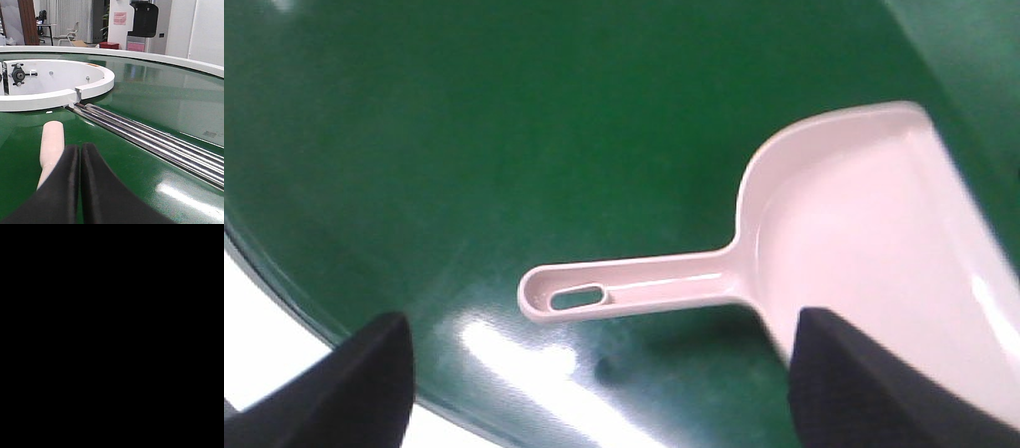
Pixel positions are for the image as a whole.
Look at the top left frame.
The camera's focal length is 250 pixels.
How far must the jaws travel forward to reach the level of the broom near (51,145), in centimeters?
Roughly 23.9 centimeters

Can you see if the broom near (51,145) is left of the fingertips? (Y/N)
Y

